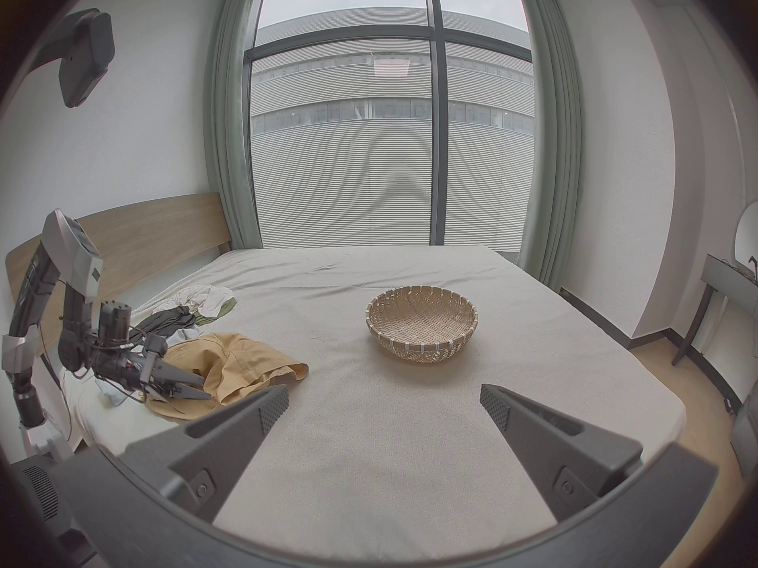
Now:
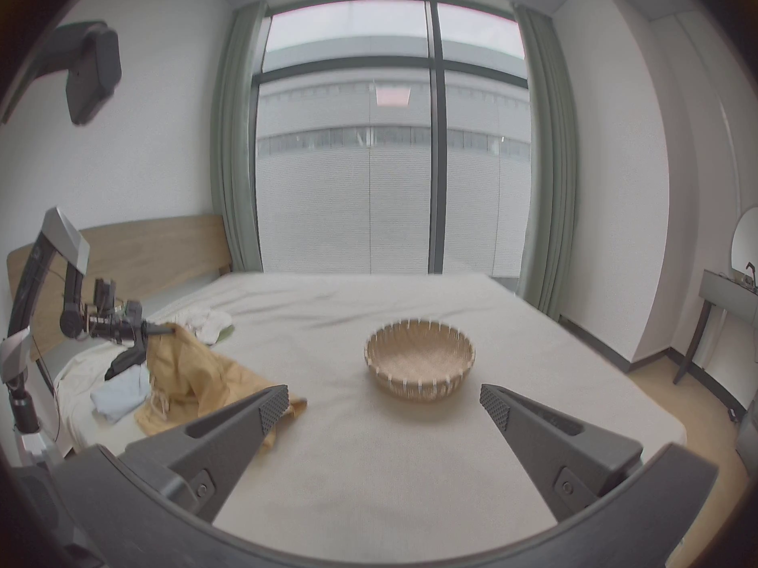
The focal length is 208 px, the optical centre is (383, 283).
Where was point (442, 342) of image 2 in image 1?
[444, 308]
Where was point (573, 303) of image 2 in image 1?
[574, 277]
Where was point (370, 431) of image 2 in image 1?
[373, 393]
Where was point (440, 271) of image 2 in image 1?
[441, 243]
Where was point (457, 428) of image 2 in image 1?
[461, 390]
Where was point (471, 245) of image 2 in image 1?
[473, 218]
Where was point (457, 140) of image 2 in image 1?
[458, 112]
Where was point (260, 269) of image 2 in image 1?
[260, 246]
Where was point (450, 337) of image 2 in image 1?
[452, 303]
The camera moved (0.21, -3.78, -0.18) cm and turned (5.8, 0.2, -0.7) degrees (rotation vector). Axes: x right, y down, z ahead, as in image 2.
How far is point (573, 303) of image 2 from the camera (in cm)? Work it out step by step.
Match in image 1: (574, 277)
Lens distortion: too large to triangulate
Estimated depth ≈ 125.8 cm
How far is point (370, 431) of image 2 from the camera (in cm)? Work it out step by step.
Match in image 1: (373, 393)
Lens distortion: too large to triangulate
Estimated depth ≈ 34.6 cm
